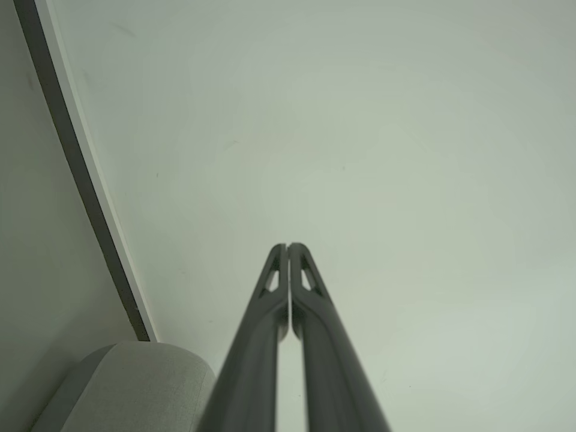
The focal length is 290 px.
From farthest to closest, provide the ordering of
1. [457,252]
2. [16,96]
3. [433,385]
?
[433,385] → [457,252] → [16,96]

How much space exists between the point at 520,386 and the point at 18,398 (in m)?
1.486

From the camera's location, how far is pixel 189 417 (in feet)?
1.752

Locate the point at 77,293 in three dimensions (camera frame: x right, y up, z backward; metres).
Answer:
(-0.503, -0.184, -0.665)

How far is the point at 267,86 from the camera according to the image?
56.6 centimetres

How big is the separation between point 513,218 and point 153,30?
2.835 ft

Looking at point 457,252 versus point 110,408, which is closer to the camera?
point 110,408

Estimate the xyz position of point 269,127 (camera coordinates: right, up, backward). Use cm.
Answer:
(-3.7, 18.0, -60.2)

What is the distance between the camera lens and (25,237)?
530 millimetres

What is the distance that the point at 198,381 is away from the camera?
24.00 inches

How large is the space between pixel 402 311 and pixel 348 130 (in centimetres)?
55.4

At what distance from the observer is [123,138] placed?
2.013 ft

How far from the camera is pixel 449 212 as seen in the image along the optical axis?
0.688m

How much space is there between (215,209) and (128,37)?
37.1 centimetres

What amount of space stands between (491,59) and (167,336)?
3.567 feet

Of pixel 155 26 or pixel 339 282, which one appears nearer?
pixel 155 26

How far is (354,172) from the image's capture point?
645 millimetres

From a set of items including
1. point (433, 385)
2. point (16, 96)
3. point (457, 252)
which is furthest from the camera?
point (433, 385)

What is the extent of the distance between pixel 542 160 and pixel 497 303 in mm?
422

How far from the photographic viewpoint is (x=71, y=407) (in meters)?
0.520

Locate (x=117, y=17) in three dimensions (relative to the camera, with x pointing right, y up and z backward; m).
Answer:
(-0.302, 0.353, -0.510)

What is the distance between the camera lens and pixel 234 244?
0.741 meters
